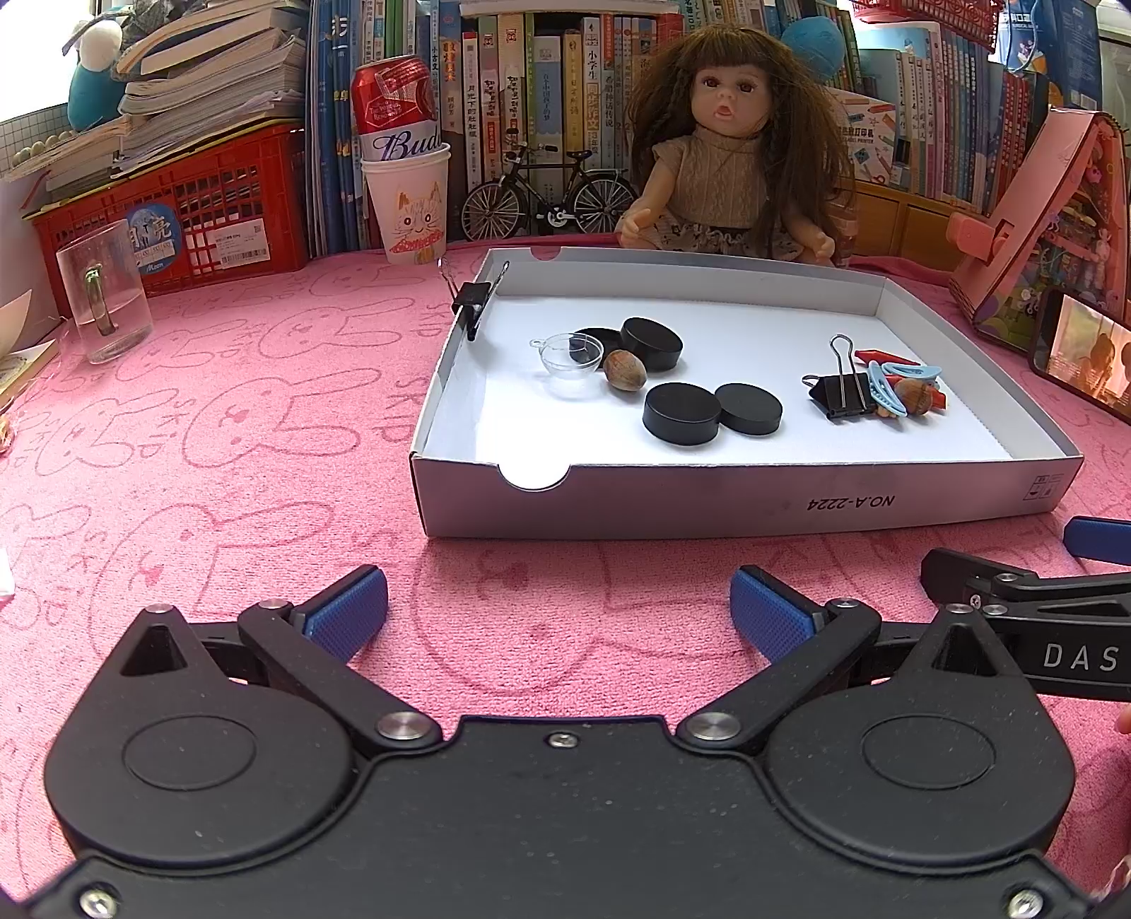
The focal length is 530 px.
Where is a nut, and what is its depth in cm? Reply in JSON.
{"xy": [624, 368], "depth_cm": 24.3}
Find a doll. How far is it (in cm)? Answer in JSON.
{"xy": [729, 142], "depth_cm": 36.6}
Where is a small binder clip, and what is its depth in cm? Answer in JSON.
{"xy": [472, 297], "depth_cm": 26.1}
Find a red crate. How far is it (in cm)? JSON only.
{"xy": [177, 206], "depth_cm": 38.8}
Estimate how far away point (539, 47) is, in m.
0.410
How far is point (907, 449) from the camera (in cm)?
22.3
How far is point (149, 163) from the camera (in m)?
0.335
